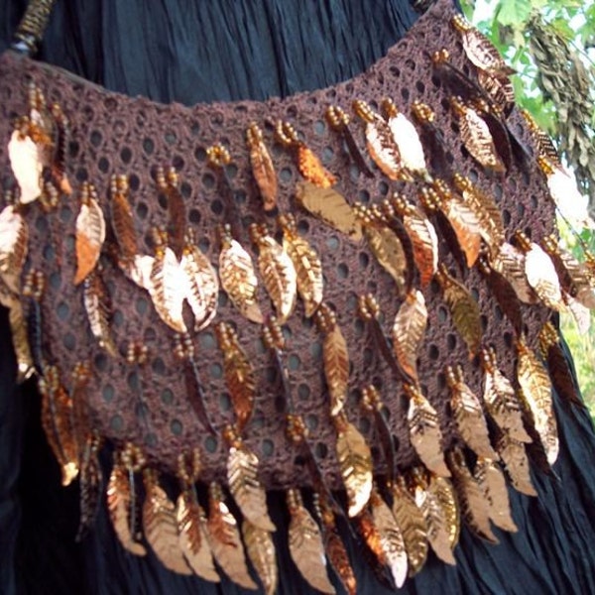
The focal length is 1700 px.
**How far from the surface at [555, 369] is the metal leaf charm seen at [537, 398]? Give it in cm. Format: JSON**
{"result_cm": 2.9}

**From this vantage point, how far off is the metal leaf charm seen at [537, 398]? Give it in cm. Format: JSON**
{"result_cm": 66.5}

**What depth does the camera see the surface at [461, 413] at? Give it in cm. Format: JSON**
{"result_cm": 64.7}

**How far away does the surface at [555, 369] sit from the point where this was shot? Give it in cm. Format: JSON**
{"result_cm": 68.9}

